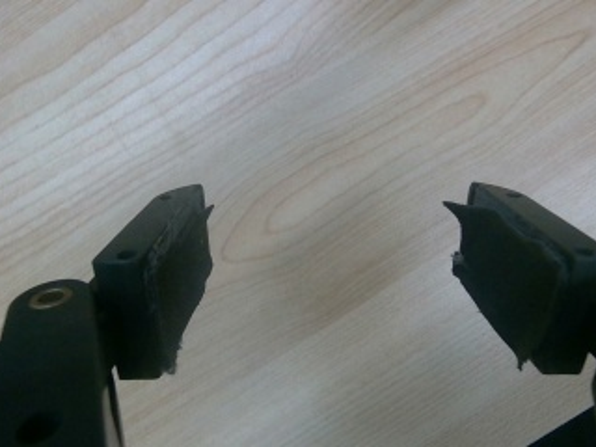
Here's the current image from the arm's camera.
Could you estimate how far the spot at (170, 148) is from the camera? 173 millimeters
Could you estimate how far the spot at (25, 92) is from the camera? 180 millimeters
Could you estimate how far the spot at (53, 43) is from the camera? 179 millimeters
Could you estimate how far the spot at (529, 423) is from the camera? 157 millimeters
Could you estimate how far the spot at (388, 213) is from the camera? 164 millimeters
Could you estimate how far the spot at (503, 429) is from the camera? 158 millimeters
